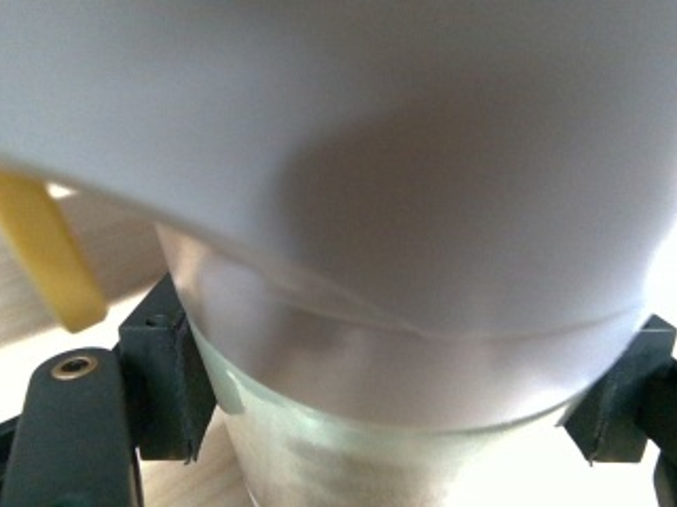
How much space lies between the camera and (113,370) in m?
0.068

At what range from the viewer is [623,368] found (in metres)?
0.074

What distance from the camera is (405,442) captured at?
0.229 ft

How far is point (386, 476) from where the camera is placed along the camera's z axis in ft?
0.251

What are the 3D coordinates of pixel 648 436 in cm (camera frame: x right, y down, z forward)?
(5.0, 3.0, 7.5)

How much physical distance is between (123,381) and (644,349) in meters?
0.083

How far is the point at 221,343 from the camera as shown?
7.2 centimetres

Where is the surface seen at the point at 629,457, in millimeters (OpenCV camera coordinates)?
(50, 35, 78)

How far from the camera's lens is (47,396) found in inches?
2.44

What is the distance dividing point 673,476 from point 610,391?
1.4cm

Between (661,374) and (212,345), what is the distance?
0.239 ft

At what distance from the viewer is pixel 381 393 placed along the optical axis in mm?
67

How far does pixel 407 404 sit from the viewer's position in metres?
0.067

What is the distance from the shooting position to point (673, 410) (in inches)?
2.77

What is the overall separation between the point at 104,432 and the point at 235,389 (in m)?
0.022

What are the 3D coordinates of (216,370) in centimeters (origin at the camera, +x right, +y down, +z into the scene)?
(-2.1, 2.0, 7.8)
